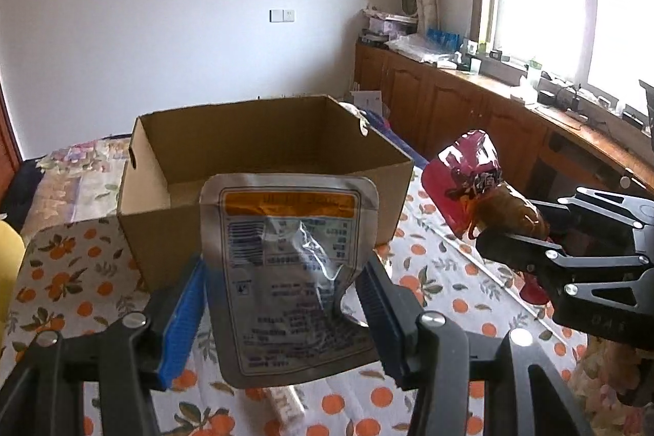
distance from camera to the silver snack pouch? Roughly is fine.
105 millimeters
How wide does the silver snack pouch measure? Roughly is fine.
51 millimeters
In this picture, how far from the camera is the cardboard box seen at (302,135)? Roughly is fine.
524 millimeters
